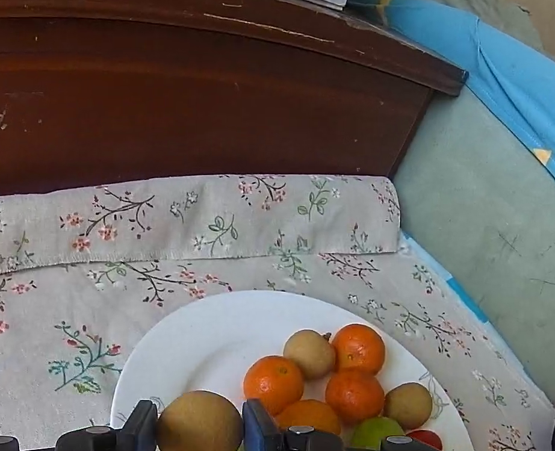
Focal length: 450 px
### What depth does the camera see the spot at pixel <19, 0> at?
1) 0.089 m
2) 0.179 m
2)

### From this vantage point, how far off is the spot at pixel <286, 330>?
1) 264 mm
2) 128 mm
1)

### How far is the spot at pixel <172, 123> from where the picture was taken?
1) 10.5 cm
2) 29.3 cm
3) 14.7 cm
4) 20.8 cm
2)

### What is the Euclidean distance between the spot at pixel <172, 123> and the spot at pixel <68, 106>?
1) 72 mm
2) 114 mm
1)

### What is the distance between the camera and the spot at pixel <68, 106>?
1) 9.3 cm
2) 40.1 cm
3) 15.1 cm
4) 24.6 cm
4)

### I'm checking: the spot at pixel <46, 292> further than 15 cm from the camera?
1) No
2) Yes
2)

